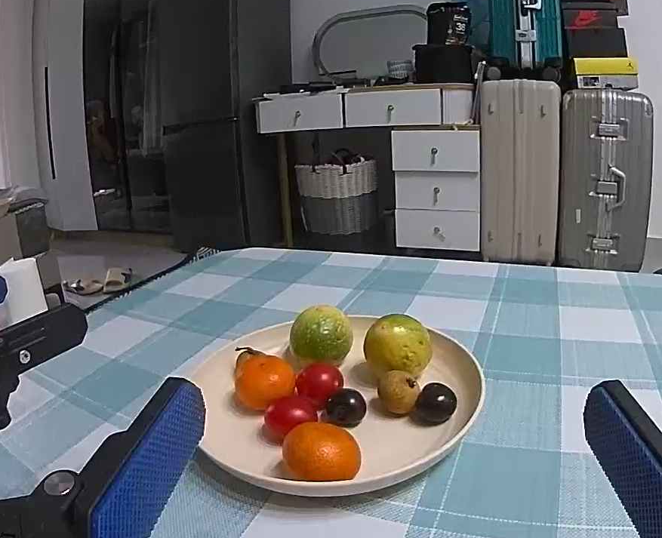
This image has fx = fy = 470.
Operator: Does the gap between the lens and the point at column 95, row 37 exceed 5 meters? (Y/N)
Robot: N
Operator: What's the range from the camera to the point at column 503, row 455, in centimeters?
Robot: approx. 25.1 centimeters
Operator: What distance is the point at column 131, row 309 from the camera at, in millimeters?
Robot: approx. 506 millimeters
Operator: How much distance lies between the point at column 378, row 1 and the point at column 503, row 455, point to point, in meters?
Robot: approx. 2.362 meters
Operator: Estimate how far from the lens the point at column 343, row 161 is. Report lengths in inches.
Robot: approx. 81.4 inches
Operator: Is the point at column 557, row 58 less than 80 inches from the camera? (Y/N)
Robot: Y
